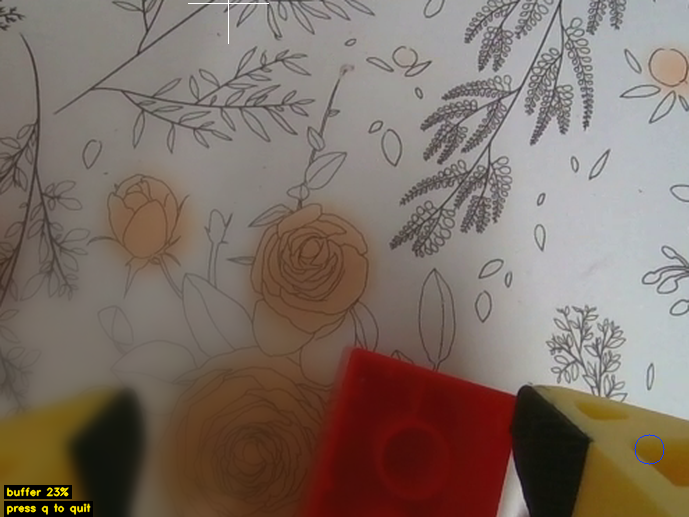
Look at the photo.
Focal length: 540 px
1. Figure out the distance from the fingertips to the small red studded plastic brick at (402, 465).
16 mm
